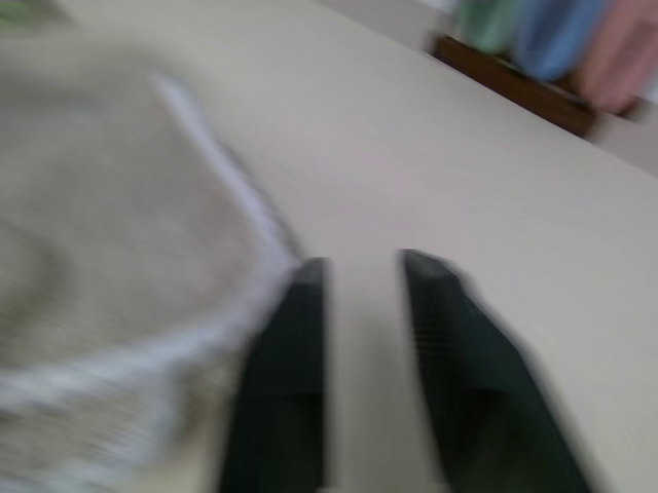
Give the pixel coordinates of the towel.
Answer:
(104, 205)

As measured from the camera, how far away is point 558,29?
1.136 feet

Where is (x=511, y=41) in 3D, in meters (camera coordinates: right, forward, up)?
(0.182, 0.389, 0.198)

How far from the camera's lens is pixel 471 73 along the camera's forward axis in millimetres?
411

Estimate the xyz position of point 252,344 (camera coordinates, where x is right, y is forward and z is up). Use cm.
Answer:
(-1.2, 6.8, -1.7)

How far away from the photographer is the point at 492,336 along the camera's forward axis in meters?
0.068

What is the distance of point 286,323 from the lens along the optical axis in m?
0.070

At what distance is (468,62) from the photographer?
16.22 inches

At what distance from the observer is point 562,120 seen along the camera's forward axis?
360 mm

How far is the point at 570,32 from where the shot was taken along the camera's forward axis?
0.341 metres

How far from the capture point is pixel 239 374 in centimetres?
6.3
